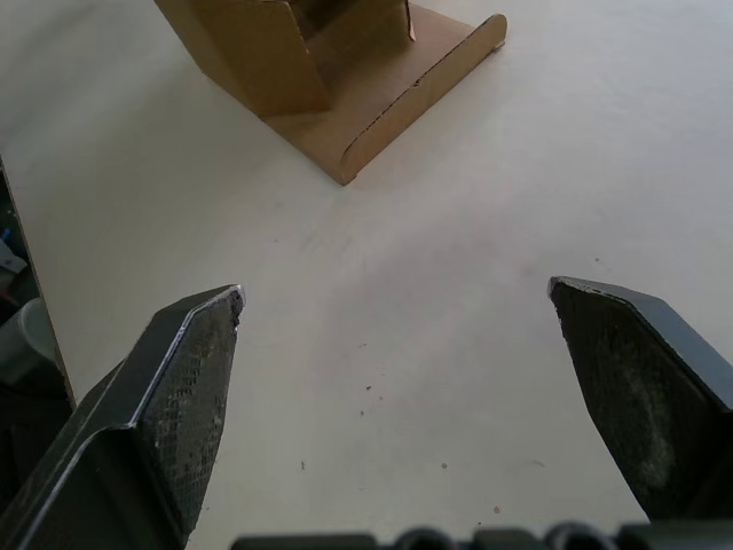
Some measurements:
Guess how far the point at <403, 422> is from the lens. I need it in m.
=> Roughly 0.15 metres.
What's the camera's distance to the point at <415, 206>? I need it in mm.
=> Somewhere near 187 millimetres.
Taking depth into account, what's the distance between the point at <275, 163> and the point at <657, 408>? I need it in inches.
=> 8 inches or so.
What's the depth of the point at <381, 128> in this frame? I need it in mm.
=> The camera is 197 millimetres from the point at <381, 128>.
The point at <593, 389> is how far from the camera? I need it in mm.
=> The point at <593, 389> sits about 89 millimetres away.
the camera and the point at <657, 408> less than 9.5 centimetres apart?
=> yes
